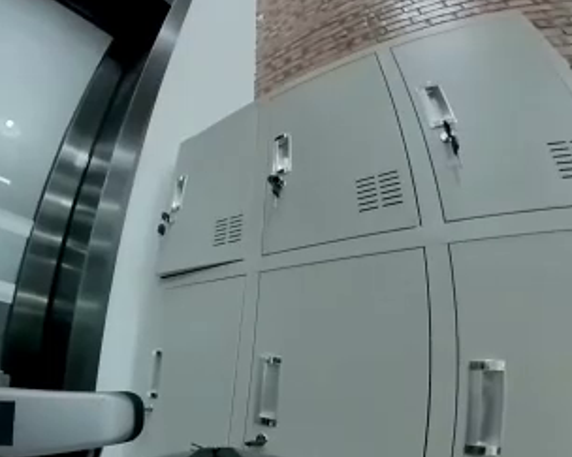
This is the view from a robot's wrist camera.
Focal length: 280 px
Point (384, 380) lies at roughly 12.9 inches from the camera.
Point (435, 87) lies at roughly 19.6 inches from the camera.
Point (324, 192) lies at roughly 20.5 inches from the camera.
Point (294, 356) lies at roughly 15.9 inches from the camera.
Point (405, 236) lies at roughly 16.2 inches from the camera.
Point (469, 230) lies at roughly 14.5 inches from the camera.
